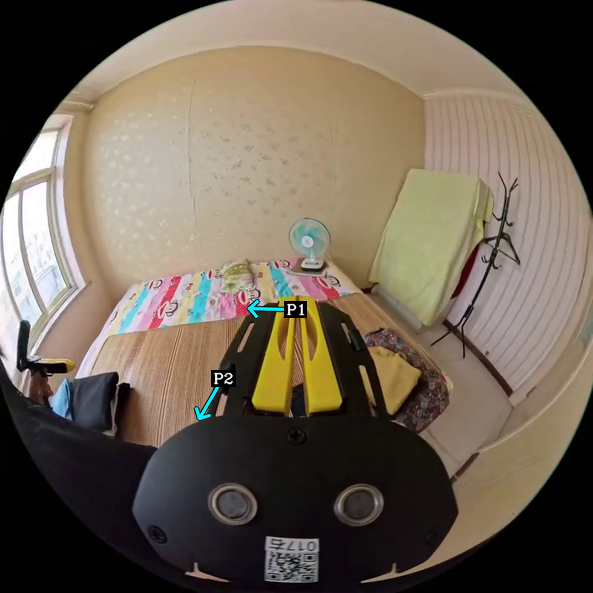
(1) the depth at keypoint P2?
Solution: 16.5 inches.
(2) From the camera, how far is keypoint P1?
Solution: 35.0 inches.
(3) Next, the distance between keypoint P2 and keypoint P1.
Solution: 22.8 inches.
